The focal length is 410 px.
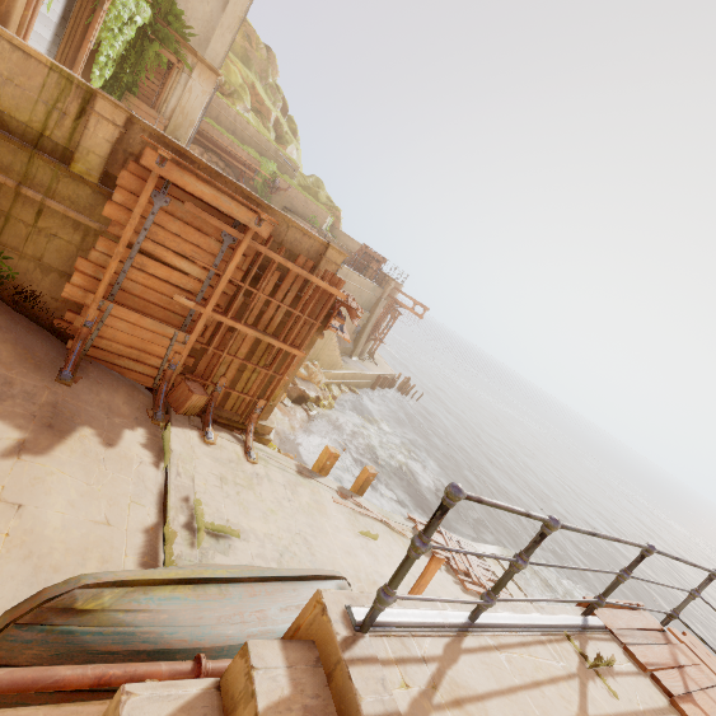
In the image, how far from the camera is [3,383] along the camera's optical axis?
6537 millimetres

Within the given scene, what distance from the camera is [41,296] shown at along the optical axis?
26.0 ft

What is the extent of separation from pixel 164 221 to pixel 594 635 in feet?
30.8

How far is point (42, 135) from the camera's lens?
722cm

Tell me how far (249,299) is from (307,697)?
8761 millimetres

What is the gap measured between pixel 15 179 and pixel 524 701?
33.3 feet

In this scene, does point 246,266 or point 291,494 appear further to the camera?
point 291,494

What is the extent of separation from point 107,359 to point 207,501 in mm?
3935

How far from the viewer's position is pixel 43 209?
759cm

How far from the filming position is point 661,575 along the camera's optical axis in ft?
131

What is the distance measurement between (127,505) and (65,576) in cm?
155

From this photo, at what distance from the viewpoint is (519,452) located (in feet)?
179

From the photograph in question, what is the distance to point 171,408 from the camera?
936 cm

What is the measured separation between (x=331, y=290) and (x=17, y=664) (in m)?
8.40

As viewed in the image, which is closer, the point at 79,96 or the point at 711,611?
the point at 79,96

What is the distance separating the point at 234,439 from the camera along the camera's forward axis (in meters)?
10.3

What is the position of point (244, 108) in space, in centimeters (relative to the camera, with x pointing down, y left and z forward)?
(-1745, 799, 2885)

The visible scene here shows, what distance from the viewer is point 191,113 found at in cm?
1790

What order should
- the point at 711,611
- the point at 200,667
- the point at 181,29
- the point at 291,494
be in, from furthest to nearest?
the point at 711,611 → the point at 181,29 → the point at 291,494 → the point at 200,667

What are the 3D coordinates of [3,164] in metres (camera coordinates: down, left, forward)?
(-3.40, 6.26, 7.11)

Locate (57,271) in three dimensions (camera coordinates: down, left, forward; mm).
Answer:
(-1732, 6052, 8088)

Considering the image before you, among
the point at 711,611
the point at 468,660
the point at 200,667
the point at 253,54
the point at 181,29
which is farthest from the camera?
the point at 711,611

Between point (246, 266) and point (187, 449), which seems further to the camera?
point (246, 266)
